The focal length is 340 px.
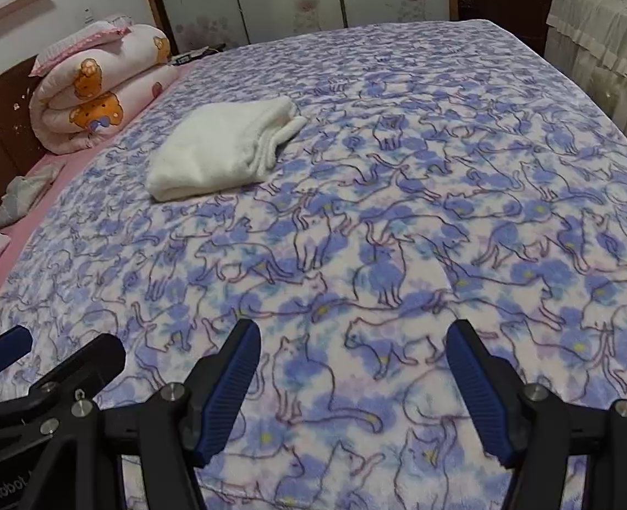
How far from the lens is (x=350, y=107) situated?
70.5 centimetres

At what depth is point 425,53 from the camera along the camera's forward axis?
0.909 metres

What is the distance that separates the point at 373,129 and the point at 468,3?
7.625 feet

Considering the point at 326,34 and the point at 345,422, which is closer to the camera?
the point at 345,422

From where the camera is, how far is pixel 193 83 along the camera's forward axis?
1.205 metres

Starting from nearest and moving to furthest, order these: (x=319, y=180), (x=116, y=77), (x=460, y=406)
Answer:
(x=460, y=406)
(x=319, y=180)
(x=116, y=77)

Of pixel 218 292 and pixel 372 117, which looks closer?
pixel 218 292

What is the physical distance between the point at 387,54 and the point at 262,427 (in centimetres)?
109.1

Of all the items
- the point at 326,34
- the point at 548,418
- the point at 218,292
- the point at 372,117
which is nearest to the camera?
the point at 548,418

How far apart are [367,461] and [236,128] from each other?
62.4cm

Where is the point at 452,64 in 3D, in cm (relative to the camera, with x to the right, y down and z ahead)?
(38.3, -53.8, 78.4)

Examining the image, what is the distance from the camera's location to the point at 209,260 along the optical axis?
1.579ft

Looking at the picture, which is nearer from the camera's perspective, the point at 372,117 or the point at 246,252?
the point at 246,252

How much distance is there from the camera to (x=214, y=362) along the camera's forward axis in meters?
0.102

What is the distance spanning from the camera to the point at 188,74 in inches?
52.88

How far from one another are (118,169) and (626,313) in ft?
3.585

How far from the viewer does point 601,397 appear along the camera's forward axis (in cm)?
22.3

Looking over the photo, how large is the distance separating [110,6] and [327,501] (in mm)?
2528

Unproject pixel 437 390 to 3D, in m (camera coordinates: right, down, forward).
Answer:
(0.116, 0.133, 0.293)

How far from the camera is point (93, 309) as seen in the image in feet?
1.526

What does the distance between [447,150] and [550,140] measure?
0.211m

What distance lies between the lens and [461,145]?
1.733ft

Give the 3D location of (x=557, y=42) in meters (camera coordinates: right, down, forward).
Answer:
(1.276, -1.134, 1.175)
